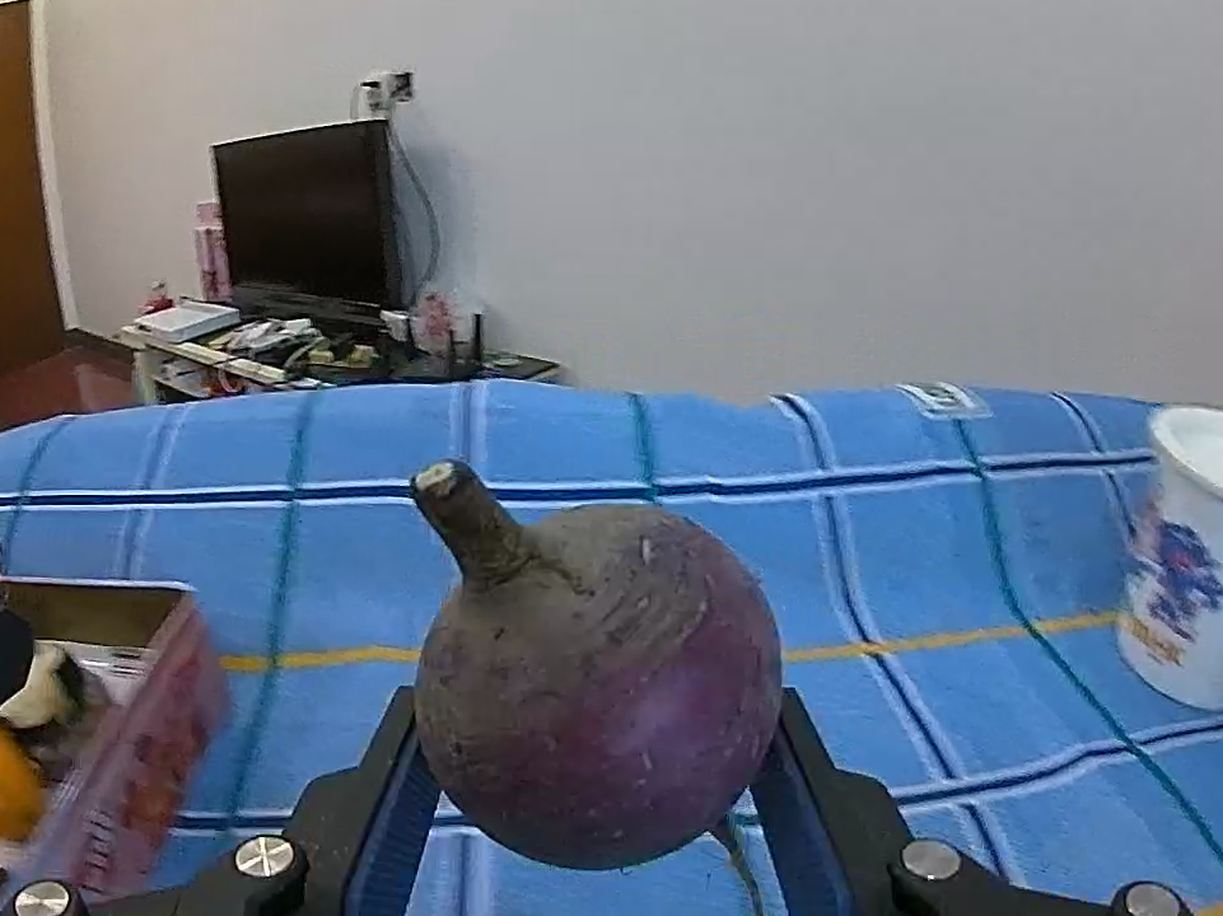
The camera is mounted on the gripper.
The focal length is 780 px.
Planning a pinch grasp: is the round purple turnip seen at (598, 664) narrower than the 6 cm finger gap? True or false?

True

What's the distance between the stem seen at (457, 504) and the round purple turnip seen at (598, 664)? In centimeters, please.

2.4

